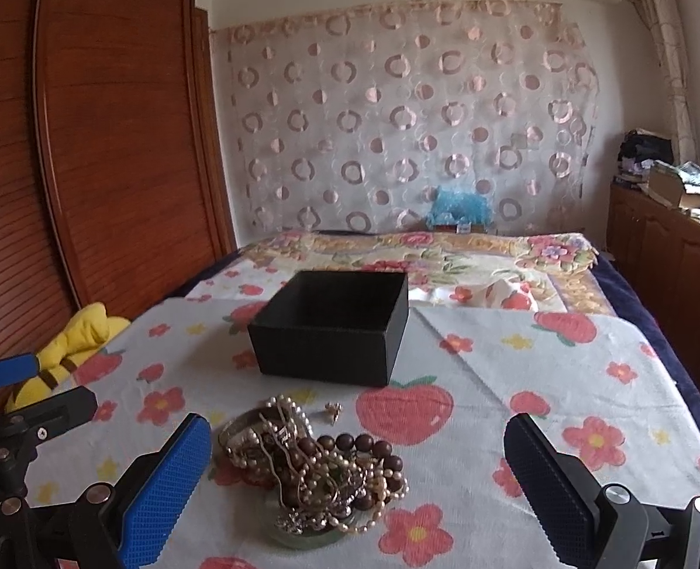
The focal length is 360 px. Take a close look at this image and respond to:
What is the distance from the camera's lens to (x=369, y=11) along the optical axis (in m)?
1.687

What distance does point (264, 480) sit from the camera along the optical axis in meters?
0.213

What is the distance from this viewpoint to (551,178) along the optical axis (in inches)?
71.31

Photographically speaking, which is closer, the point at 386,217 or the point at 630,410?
the point at 630,410

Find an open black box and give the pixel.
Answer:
(331, 327)

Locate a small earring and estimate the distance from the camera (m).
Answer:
[333,410], 0.274 m

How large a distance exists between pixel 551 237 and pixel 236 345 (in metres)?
1.344

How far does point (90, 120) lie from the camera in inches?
29.83

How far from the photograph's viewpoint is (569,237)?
1.263m

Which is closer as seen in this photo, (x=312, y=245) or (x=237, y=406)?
(x=237, y=406)

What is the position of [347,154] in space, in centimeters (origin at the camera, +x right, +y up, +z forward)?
(-1.7, 79.2, 208.8)

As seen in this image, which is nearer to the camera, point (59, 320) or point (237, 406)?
point (237, 406)

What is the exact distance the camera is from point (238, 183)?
2326mm

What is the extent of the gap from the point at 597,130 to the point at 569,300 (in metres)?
1.445

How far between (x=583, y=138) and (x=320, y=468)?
2.224 m

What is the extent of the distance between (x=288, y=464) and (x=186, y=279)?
120.3cm

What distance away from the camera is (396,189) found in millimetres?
2119

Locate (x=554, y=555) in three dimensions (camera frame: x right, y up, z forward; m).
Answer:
(0.117, -0.152, 0.136)

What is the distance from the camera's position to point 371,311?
0.406 metres

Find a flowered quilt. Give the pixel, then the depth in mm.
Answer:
[419, 257], 1331 mm
